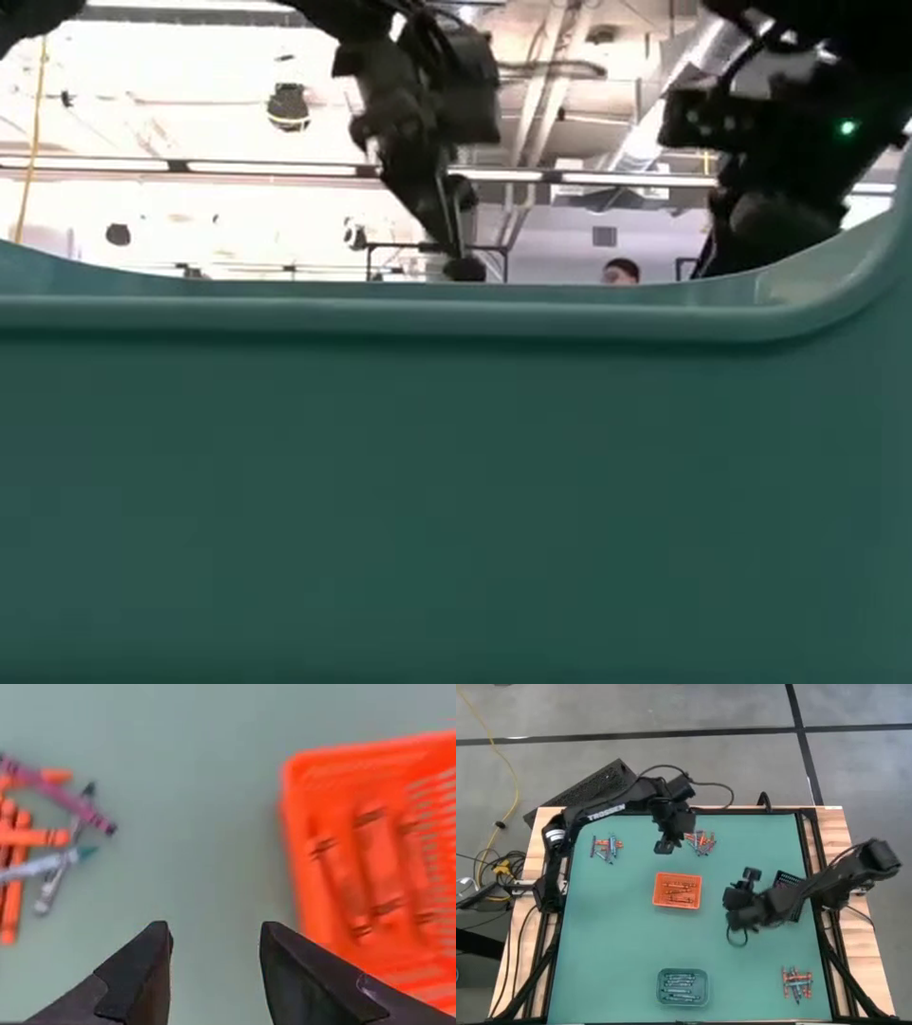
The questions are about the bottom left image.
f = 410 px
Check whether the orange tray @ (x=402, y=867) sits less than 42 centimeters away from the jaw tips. Yes.
